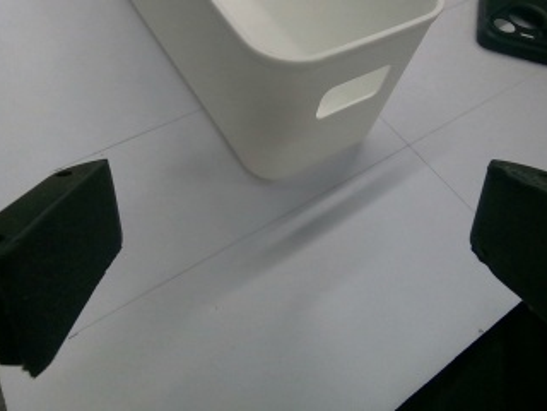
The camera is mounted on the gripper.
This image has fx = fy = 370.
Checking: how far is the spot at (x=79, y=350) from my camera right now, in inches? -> 6.6 in.
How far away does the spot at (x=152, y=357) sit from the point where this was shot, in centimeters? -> 16.9 cm.
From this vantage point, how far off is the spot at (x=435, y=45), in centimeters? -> 29.4 cm.
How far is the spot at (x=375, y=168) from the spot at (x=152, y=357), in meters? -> 0.162 m.
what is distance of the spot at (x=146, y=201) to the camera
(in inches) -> 8.2 in.
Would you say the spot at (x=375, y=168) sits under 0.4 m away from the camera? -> Yes.
